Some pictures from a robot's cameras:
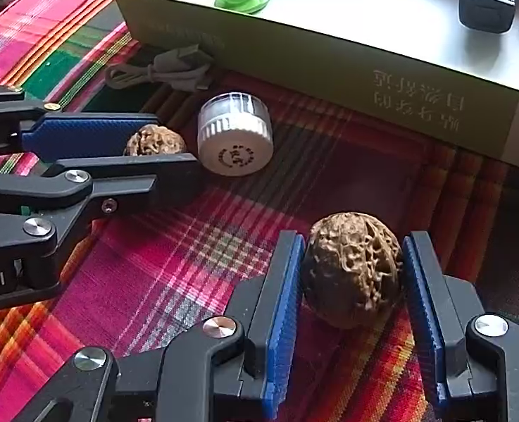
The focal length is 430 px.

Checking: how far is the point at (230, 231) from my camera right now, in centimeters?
15.3 centimetres
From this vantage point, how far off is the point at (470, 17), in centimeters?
16.6 centimetres
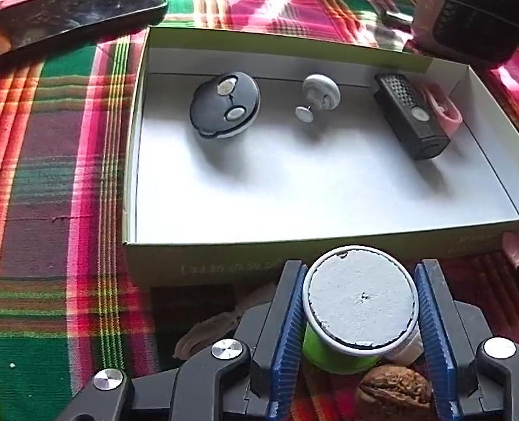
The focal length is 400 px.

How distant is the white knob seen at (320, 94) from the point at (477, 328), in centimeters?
18.6 centimetres
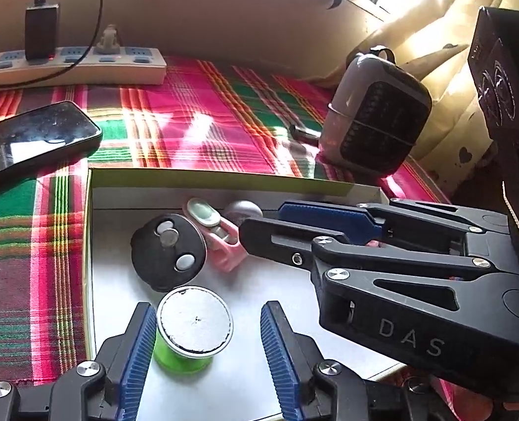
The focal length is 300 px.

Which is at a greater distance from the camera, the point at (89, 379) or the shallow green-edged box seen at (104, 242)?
the shallow green-edged box seen at (104, 242)
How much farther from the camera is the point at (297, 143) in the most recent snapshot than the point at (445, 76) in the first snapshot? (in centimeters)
22.0 centimetres
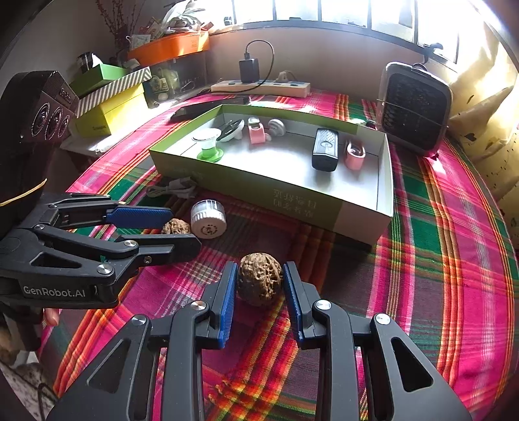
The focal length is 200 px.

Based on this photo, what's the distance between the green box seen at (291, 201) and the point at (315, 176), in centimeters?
6.5 centimetres
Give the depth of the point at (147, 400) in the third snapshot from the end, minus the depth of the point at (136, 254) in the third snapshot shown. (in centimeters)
-7.9 centimetres
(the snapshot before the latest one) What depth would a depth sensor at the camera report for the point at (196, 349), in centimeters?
11.2 centimetres
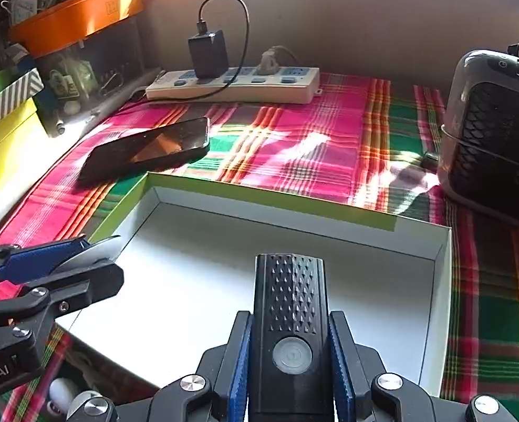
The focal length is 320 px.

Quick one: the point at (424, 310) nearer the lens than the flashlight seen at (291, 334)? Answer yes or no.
no
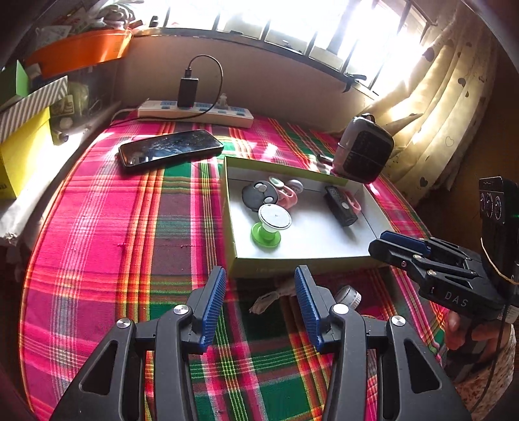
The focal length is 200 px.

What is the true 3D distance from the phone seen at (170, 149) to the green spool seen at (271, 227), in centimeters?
19.5 centimetres
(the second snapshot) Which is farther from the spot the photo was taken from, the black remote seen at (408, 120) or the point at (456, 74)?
the point at (456, 74)
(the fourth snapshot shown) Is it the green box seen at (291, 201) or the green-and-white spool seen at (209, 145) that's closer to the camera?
the green box
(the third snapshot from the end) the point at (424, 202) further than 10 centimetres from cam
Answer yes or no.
yes
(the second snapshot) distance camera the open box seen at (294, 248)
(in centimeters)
15.6 centimetres
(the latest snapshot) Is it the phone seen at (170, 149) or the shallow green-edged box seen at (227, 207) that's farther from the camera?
the phone
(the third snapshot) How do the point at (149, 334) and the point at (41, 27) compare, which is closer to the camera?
the point at (149, 334)
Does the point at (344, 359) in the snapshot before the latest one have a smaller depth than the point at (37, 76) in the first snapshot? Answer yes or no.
yes
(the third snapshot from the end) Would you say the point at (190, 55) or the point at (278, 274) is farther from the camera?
the point at (190, 55)
